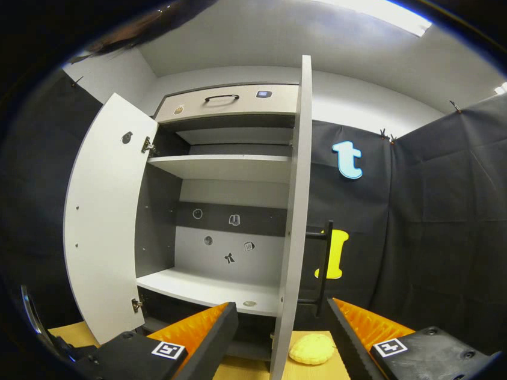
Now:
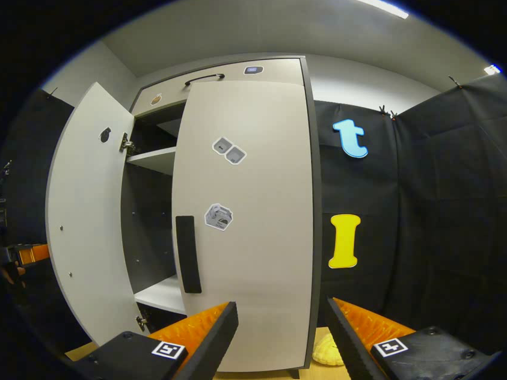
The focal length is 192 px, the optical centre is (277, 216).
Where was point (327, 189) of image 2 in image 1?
[320, 205]
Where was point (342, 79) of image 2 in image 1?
[349, 101]
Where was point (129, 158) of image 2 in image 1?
[149, 159]
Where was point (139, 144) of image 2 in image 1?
[160, 147]
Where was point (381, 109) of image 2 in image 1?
[382, 132]
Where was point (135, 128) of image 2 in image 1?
[158, 133]
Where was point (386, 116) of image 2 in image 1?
[385, 139]
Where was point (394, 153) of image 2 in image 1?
[388, 176]
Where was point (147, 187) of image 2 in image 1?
[161, 186]
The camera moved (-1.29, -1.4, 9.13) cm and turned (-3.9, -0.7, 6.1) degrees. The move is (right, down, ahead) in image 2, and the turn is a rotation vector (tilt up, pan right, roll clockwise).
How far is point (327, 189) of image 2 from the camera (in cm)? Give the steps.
In image 1: (320, 205)
Lens distortion: too large to triangulate
Depth by eye ≈ 95.7 cm
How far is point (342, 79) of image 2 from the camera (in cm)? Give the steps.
In image 1: (349, 101)
Lens distortion: too large to triangulate
Depth by eye ≈ 100.5 cm
